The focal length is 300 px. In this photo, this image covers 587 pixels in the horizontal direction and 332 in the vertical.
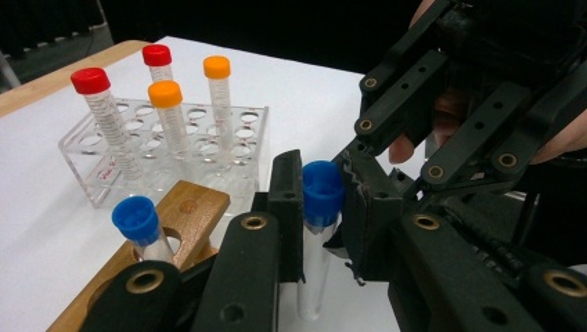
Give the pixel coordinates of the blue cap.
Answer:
(321, 192)

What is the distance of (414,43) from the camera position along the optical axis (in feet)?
0.45

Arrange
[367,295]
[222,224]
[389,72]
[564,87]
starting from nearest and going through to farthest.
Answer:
1. [564,87]
2. [389,72]
3. [367,295]
4. [222,224]

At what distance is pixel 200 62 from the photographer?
1.672 feet

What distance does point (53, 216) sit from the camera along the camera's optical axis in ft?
0.87

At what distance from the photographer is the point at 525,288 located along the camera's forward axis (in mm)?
57

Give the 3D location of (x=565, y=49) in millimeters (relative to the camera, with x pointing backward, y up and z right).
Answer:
(-106, 42, 96)

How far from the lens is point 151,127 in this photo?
0.26 meters

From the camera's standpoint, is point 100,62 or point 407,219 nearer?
point 407,219

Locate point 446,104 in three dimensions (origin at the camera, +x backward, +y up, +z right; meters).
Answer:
(-0.150, 0.031, 0.077)

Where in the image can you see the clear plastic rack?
(236, 139)

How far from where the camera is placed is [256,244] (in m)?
0.06

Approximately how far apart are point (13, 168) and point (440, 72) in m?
0.40

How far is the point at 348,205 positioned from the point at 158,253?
9.9cm

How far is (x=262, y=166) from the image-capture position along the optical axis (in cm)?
26.2

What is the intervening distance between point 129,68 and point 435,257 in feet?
1.80

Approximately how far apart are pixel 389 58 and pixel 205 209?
126 millimetres

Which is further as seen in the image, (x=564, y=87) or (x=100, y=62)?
(x=100, y=62)

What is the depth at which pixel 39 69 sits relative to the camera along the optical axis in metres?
1.74
